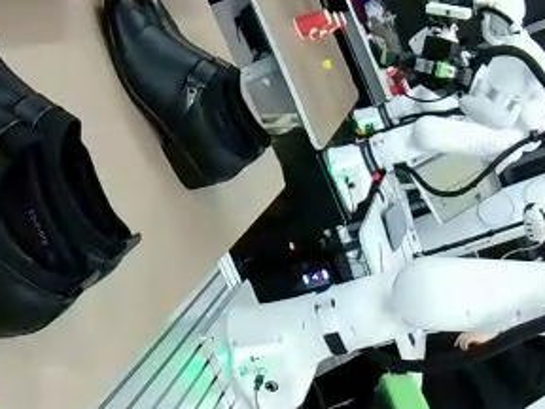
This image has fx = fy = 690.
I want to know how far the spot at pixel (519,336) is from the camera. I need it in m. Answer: The spot at pixel (519,336) has a depth from the camera of 0.957 metres.
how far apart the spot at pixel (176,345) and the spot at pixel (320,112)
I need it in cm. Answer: The direct distance between the spot at pixel (176,345) and the spot at pixel (320,112) works out to 149.0 centimetres.
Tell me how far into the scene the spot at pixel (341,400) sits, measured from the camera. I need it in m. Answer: From where the picture was taken, the spot at pixel (341,400) is about 2.867 metres away.
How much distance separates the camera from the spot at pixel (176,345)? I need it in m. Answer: Measured from the camera, the spot at pixel (176,345) is 0.976 metres away.
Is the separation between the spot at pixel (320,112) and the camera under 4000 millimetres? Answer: Yes
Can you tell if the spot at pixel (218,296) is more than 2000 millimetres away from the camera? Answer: No
